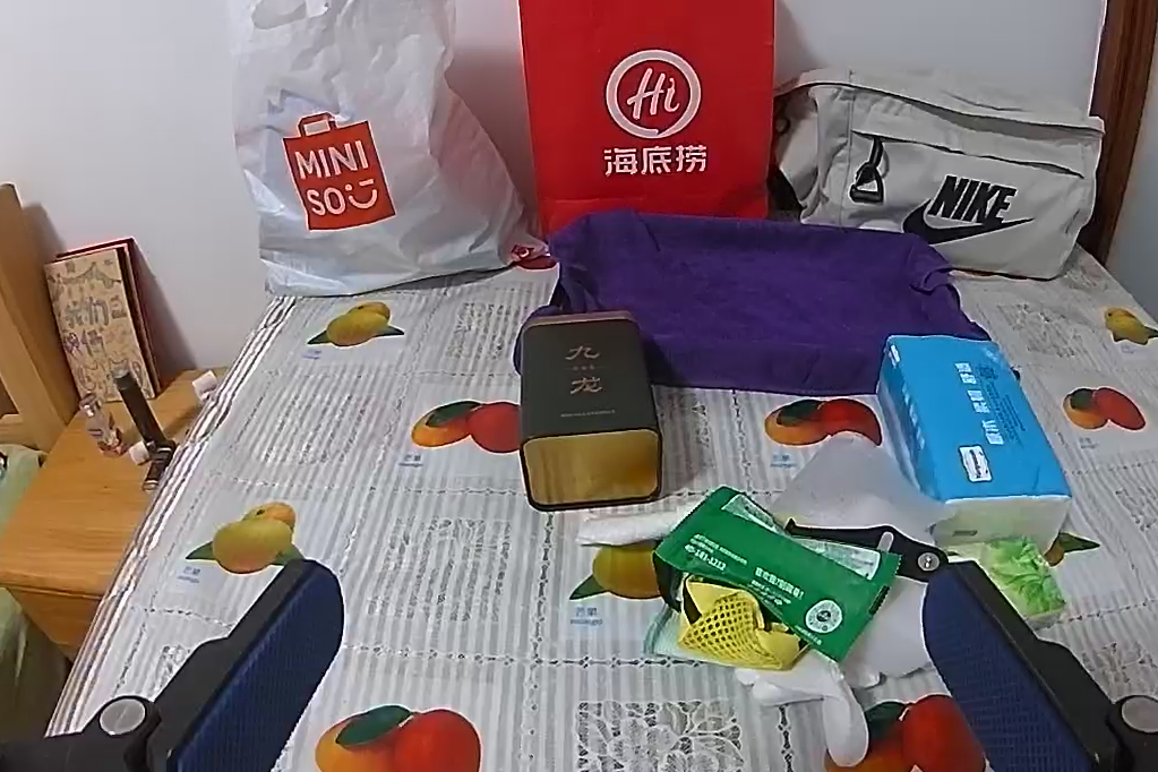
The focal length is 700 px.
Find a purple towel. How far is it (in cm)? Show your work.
Pixel: (761, 307)
Edges: (553, 290), (973, 322)
Size in the image = √((973 - 553)² + (322 - 290)²) = 421 px
True size ≈ 34.5 cm
Depth = focal length × true size / size in the image = 700 × 34.5 / 421 = 57.4 cm
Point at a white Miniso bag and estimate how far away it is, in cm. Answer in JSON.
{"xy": [353, 126], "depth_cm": 49.5}
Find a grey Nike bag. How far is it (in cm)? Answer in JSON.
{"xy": [953, 182], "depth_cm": 59.7}
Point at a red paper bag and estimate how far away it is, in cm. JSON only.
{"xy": [648, 103], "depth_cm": 59.7}
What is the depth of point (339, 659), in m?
0.324
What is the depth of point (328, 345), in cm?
55.1
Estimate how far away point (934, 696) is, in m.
0.303
